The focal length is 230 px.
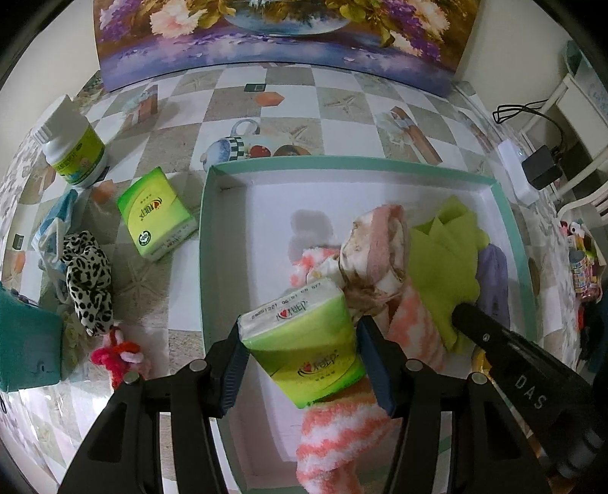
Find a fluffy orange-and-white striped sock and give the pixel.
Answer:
(334,437)

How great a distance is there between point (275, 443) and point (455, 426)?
12.3 cm

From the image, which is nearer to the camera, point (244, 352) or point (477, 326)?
point (244, 352)

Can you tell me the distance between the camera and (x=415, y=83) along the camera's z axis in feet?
0.939

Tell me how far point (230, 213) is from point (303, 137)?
0.341 ft

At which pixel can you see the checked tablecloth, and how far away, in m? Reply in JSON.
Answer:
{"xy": [342, 102], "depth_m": 0.235}

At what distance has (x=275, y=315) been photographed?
0.299 ft

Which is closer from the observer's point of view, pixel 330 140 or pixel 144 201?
pixel 144 201

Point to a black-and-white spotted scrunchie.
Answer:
(88,277)

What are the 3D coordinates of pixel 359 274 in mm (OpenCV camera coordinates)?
(29, 15, 120)

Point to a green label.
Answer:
[74, 146]

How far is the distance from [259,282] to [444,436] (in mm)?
207

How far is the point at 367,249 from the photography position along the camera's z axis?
11.7 centimetres

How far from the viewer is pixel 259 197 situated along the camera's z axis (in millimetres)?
177

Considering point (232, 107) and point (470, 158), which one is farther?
point (470, 158)

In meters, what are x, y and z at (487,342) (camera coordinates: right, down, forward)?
(0.116, 0.057, 0.104)

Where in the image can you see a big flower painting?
(285, 34)

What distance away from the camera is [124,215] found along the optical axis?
139mm

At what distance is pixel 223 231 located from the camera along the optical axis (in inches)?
6.41

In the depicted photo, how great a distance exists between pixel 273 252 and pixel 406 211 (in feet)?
0.388

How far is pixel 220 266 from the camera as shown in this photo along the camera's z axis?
0.154 m

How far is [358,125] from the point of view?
8.74 inches

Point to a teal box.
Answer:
(26, 342)
